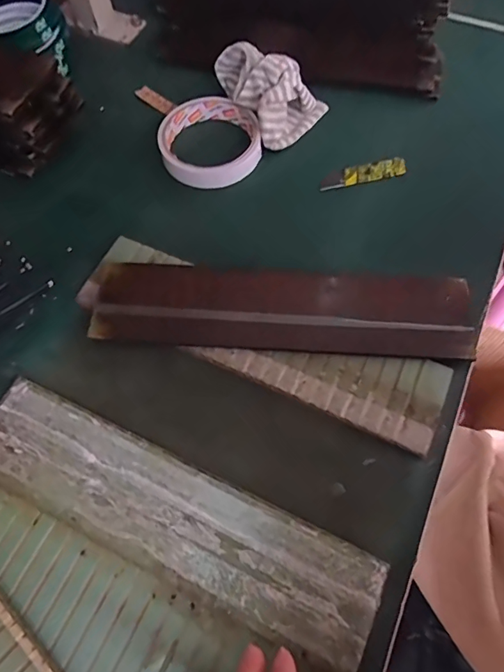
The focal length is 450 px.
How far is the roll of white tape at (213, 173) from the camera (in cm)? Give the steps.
Edge pixels: (157, 142), (261, 142)
True size across the line of sight ≈ 9.1 cm
Apparent size = 261 − 157 = 104 px
Distance from the camera = focal length × true size ÷ apparent size = 450 × 9.1 ÷ 104 = 39.4 cm
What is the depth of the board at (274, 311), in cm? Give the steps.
Edge pixels: (78, 301), (471, 318)
True size across the line of sight ≈ 28.6 cm
Apparent size = √((471 − 78)² + (318 − 301)²) = 393 px
Distance from the camera = focal length × true size ÷ apparent size = 450 × 28.6 ÷ 393 = 32.7 cm
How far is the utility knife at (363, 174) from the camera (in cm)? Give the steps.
Edge pixels: (321, 182), (406, 165)
True size across the line of sight ≈ 7.4 cm
Apparent size = √((406 − 321)² + (182 − 165)²) = 87 px
Distance from the camera = focal length × true size ÷ apparent size = 450 × 7.4 ÷ 87 = 38.3 cm
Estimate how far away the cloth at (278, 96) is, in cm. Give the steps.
Edge pixels: (234, 43), (302, 136)
True size across the line of sight ≈ 10.3 cm
Apparent size = √((302 − 234)² + (136 − 43)²) = 115 px
Distance from the camera = focal length × true size ÷ apparent size = 450 × 10.3 ÷ 115 = 40.3 cm
